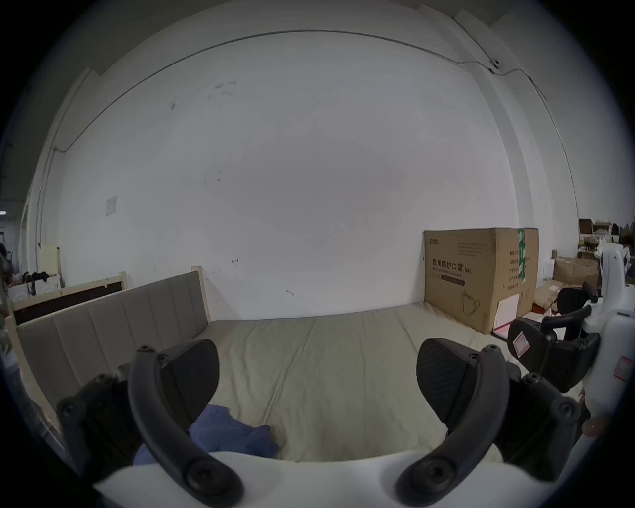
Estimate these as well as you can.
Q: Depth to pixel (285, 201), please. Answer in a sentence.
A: Judging by eye, pixel (285, 201) is 42.6 in from the camera.
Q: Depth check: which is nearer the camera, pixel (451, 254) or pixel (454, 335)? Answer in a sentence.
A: When pixel (451, 254) and pixel (454, 335) are compared by distance to the camera, the closer is pixel (454, 335).
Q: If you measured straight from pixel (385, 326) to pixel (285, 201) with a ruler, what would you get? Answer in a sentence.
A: The real-world distance between pixel (385, 326) and pixel (285, 201) is approximately 35.3 in.
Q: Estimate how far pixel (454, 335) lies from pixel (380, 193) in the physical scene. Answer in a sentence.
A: The segment joining pixel (380, 193) and pixel (454, 335) has a length of 35.4 in.
